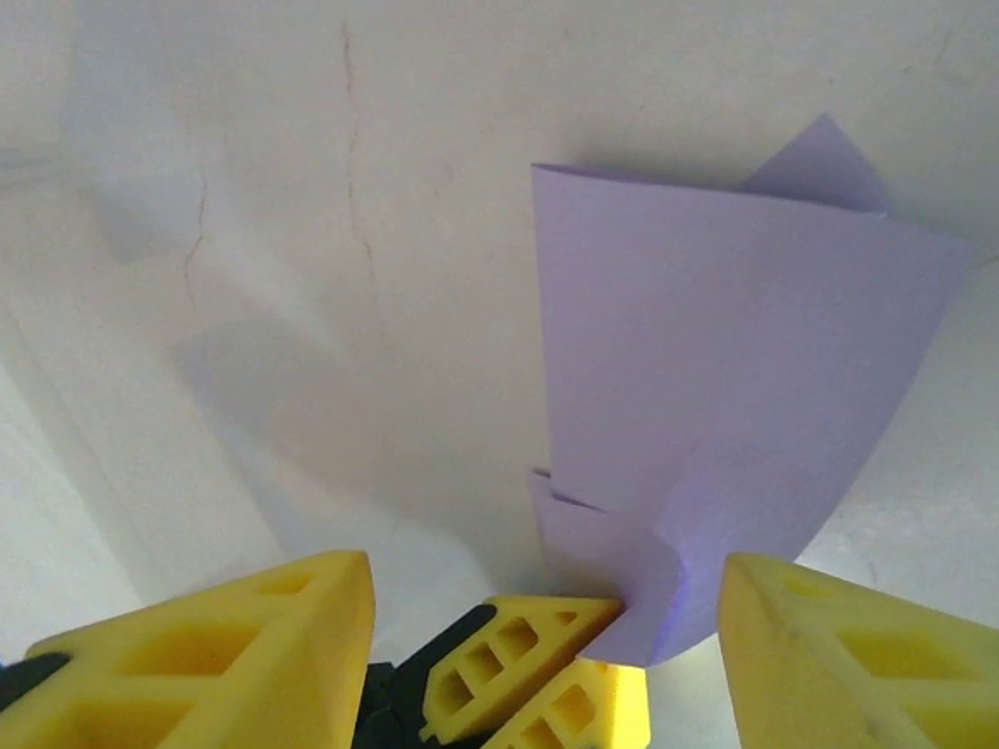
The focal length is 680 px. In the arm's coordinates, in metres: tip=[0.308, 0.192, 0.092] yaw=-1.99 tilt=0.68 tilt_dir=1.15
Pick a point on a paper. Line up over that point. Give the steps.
Paper: pixel (737, 335)
Spot straight below the gripper: (772, 370)
Error right in the image ≈ -0.009 m
Error up in the image ≈ 0.006 m
Image right, in the arm's axes = (cos(yaw), sin(yaw)) = (cos(-1.99), sin(-1.99)) = (-0.407, -0.913)
Image up, in the arm's axes = (-sin(yaw), cos(yaw)) = (0.913, -0.407)
Move = error right · image right + error up · image up = -0.009 · (-0.407, -0.913) + 0.006 · (0.913, -0.407) = (0.009, 0.006) m
New position = tip + move = (0.308, 0.192) + (0.009, 0.006) = (0.317, 0.198) m
Length of the move = √(0.009² + 0.006²) = 0.011 m
Lined up before moving (within 0.02 m)? 0.011 < 0.02, so yes
